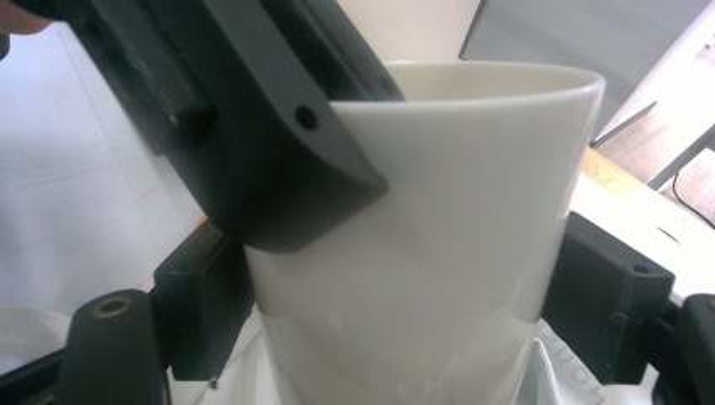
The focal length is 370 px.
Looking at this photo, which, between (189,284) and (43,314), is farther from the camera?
(43,314)

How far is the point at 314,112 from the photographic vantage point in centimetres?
5.3

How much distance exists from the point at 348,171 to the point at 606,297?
0.188 feet

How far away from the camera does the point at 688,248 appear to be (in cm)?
36.9

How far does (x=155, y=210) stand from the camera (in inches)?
10.36

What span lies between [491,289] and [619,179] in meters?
0.466

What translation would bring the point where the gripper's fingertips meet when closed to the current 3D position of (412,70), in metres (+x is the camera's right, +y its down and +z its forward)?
(0.011, -0.053, 0.016)

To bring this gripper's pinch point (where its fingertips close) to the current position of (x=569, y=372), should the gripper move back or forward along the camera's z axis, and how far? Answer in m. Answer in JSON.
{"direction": "forward", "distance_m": 0.105}

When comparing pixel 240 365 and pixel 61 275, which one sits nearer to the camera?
pixel 240 365

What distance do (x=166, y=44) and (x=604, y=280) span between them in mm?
92

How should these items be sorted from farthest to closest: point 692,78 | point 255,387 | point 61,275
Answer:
point 692,78 > point 61,275 > point 255,387

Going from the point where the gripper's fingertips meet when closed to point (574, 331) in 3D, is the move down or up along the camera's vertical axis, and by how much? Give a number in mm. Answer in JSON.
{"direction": "down", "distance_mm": 21}

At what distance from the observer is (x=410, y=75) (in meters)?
0.130

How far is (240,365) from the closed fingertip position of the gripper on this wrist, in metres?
0.118

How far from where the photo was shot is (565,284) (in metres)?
0.078

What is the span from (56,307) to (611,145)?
197.5 cm

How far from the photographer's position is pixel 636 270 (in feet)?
0.219

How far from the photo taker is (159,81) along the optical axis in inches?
2.39

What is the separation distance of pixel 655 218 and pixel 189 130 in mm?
481

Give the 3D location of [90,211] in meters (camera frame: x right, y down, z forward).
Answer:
(-0.185, 0.007, 0.253)

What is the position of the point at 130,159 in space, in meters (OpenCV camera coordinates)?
(-0.180, -0.034, 0.290)

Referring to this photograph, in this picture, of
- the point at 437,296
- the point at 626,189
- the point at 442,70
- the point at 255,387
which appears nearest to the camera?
the point at 437,296

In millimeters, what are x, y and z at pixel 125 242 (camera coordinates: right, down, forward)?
(-154, 27, 242)

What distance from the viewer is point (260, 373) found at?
6.97 inches

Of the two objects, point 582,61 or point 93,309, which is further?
point 582,61

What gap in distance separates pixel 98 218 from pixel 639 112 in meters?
2.240

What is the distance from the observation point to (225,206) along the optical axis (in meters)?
0.068
